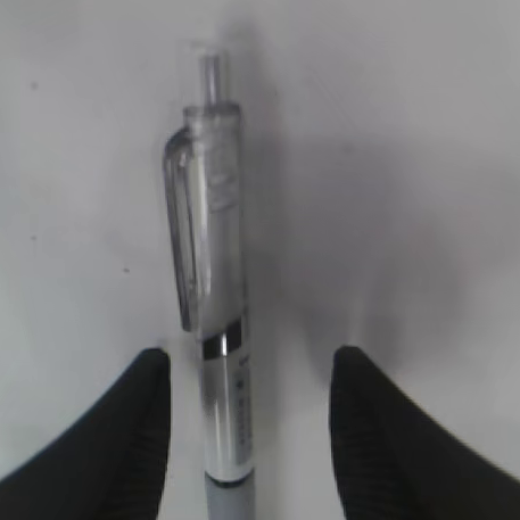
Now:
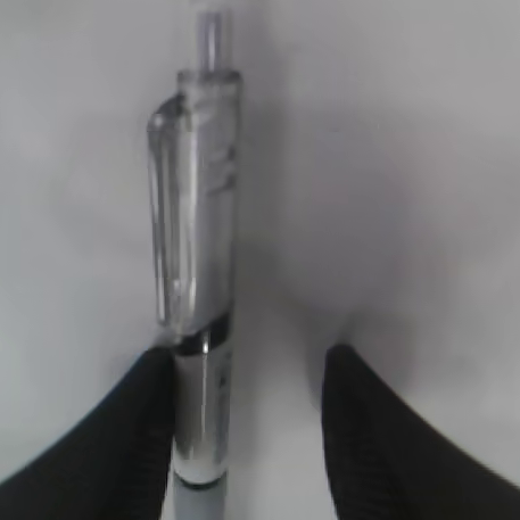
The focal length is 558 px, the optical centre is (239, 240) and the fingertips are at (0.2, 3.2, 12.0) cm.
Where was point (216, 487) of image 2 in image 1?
[245, 485]
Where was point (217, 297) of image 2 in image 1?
[232, 304]
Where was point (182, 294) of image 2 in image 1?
[199, 302]
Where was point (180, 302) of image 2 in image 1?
[198, 310]
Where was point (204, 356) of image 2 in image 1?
[223, 359]
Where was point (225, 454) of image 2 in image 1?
[250, 453]
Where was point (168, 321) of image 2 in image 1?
[190, 328]
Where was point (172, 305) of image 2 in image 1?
[191, 313]
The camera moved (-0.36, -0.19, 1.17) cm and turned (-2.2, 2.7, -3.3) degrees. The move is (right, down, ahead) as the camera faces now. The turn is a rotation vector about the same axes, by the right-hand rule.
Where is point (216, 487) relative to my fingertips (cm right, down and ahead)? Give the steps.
Same point in image 1: (245, 485)
Lens distortion: small
With the camera's turn undone = (245, 485) rotated by (2.2, -2.7, 3.3) degrees = (206, 459)
Parallax in y = 459 - 487 = -28 px
Pixels from centre = 459 - 240 = 219 px
Depth = (focal length * move down - pixels from centre * move ahead) / parallax = (558 * (-0.19) - 219 * 1.17) / (-28) = (-106.02 - 256.23) / (-28) = -362.25 / (-28) = 12.9 cm
Right of the camera = (x - centre x) * depth / focal length = (216 - 239) * 12.9 / 558 = -0.5 cm
Down from the camera = (y - centre y) * depth / focal length = (487 - 240) * 12.9 / 558 = 5.7 cm
Offset = (right, down, depth) - fingertips = (-0.5, 5.7, 12.9) - (0.2, 3.2, 12.0) = (-0.7, 2.5, 0.9) cm
Between the fingers? no
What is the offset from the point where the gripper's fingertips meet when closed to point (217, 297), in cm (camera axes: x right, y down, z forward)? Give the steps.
Same point in image 1: (232, 304)
Lens distortion: small
With the camera's turn undone = (232, 304) rotated by (2.2, -2.7, 3.3) degrees = (203, 281)
Parallax in y = 281 - 297 = -16 px
Pixels from centre = 281 - 240 = 41 px
Depth = (focal length * move down - pixels from centre * move ahead) / parallax = (558 * (-0.19) - 41 * 1.17) / (-16) = (-106.02 - 47.97) / (-16) = -153.99 / (-16) = 9.6 cm
Right of the camera = (x - centre x) * depth / focal length = (217 - 239) * 9.6 / 558 = -0.4 cm
Down from the camera = (y - centre y) * depth / focal length = (297 - 240) * 9.6 / 558 = 1.0 cm
Offset = (right, down, depth) - fingertips = (-0.4, 1.0, 9.6) - (0.2, 3.2, 12.0) = (-0.6, -2.2, -2.4) cm
Between the fingers? no
